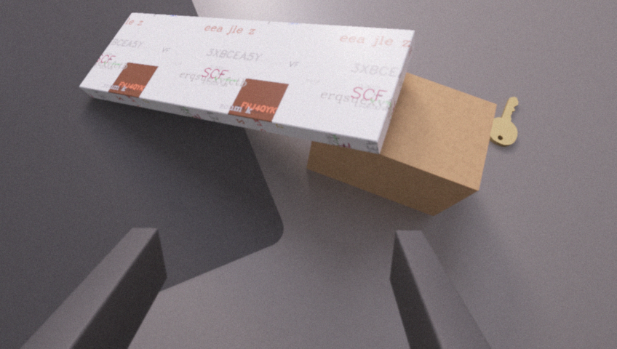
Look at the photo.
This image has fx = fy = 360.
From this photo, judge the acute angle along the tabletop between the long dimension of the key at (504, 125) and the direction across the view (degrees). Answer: 62
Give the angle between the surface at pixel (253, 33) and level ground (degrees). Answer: 20
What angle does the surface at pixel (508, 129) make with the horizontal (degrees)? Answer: 0
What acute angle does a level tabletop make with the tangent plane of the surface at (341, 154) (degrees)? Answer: 90
